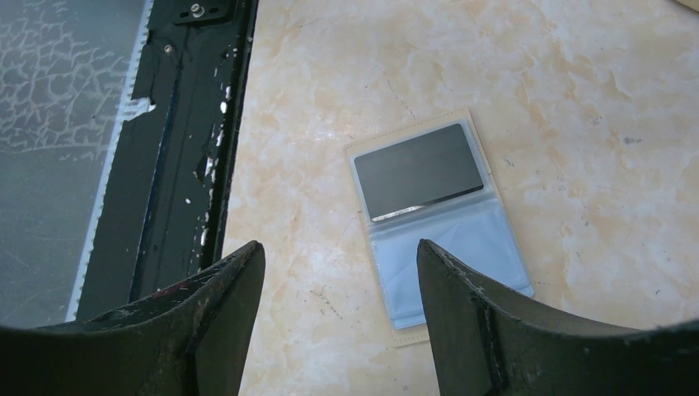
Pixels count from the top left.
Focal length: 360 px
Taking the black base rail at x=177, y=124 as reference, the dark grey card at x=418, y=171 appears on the right side in the photo.
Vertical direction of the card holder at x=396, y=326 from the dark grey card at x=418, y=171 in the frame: down
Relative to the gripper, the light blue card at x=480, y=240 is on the right.
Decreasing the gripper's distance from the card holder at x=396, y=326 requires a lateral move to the right.
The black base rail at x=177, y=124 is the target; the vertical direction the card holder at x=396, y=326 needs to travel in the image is up.
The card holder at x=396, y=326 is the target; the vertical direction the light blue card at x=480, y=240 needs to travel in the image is down.
